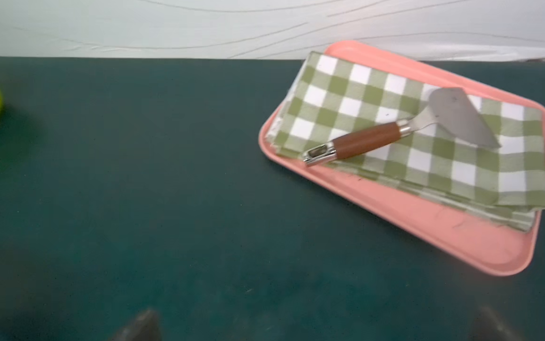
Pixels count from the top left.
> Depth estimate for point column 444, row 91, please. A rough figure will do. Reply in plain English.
Approximately 377 mm.
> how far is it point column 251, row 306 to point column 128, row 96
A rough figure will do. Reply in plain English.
I get 336 mm.
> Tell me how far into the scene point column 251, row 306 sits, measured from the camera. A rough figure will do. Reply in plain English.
308 mm or so.
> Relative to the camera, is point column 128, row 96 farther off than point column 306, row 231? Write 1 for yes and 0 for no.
1
